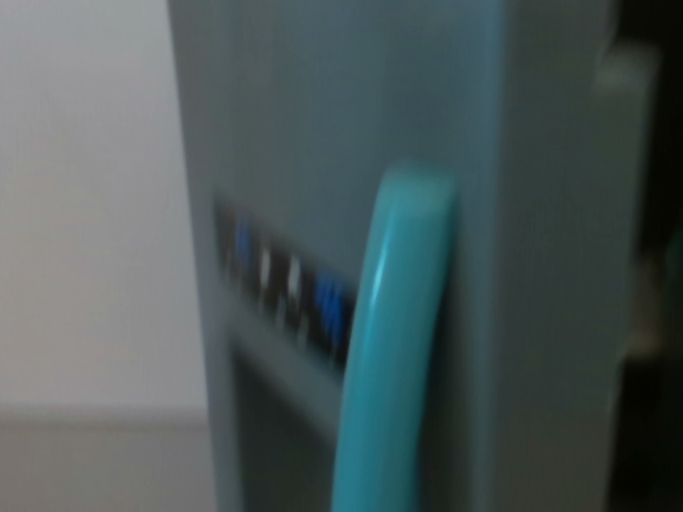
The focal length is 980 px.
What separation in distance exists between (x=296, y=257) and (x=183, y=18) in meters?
0.099

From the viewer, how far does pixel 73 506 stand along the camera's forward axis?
25.91 inches

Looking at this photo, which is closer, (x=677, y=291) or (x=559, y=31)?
(x=559, y=31)

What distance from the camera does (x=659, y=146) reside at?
34.4cm

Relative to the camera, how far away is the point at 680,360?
0.354 meters

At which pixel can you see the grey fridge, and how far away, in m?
(360,110), 0.243 m

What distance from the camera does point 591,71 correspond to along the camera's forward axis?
0.676ft

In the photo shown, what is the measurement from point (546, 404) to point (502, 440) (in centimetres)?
1.4

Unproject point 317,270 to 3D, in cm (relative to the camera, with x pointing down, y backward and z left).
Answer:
(0.4, -28.1, 0.7)

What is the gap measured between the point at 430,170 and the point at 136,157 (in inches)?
14.58

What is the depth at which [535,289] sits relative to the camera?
22.2 centimetres

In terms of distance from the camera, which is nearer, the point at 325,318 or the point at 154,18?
the point at 325,318

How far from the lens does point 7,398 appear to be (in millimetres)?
628

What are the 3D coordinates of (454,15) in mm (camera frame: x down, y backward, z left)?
(-49, -202, -23)

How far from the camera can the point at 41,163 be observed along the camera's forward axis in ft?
1.867

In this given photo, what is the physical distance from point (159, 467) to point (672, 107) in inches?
16.98

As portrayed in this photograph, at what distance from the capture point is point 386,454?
235mm

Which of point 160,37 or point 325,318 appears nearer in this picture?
point 325,318
